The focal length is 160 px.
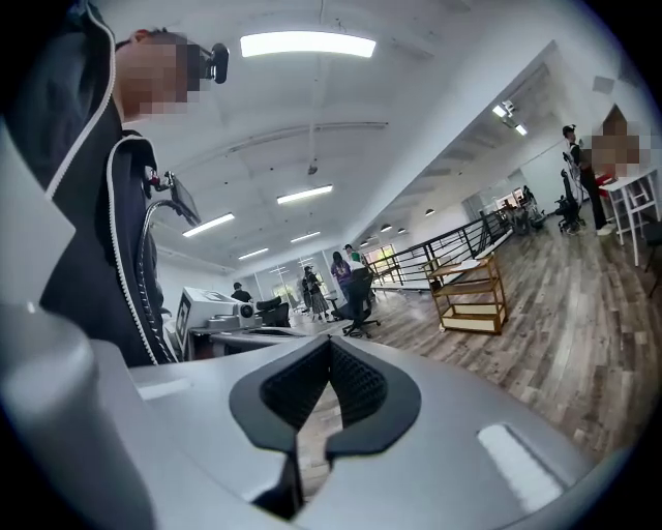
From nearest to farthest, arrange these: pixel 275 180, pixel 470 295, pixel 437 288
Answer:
pixel 470 295 < pixel 437 288 < pixel 275 180

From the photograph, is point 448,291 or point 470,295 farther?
point 470,295

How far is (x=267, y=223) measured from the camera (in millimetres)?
5448

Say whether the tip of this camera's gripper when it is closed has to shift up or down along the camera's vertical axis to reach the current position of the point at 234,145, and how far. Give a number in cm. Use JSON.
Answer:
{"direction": "up", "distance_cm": 180.0}

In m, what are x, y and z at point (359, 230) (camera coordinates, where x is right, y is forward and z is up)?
(0.989, 5.499, 1.002)

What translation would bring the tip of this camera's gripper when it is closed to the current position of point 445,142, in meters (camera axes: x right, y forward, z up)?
(1.621, 1.518, 1.703)

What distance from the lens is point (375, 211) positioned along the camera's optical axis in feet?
13.360

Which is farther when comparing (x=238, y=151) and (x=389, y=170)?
(x=389, y=170)

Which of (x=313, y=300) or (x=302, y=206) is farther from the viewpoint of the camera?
(x=302, y=206)

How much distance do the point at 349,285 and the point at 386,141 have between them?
301.5 cm

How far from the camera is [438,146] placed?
1.766 metres

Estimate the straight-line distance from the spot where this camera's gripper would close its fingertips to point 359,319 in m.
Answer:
2.254

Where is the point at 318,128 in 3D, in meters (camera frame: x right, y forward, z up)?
(-0.235, 2.223, 2.212)

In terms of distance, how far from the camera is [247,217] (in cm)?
454.8

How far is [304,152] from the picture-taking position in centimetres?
290.0

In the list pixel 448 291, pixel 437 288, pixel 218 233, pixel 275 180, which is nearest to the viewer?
pixel 448 291

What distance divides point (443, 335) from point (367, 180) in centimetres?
391.9

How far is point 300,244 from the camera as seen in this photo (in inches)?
258.88

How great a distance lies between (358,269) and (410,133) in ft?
8.356

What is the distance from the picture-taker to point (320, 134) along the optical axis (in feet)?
8.275

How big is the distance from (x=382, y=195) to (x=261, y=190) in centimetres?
304.3

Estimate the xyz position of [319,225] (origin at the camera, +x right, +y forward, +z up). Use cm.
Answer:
(-57.0, 690.3, 148.7)

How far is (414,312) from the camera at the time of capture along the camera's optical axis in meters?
2.336

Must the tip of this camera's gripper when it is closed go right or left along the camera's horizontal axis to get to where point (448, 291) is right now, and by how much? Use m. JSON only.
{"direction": "right", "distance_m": 1.232}

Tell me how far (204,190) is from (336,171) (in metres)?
3.273

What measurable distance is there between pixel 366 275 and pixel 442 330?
1162 mm

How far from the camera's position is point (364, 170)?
3867mm
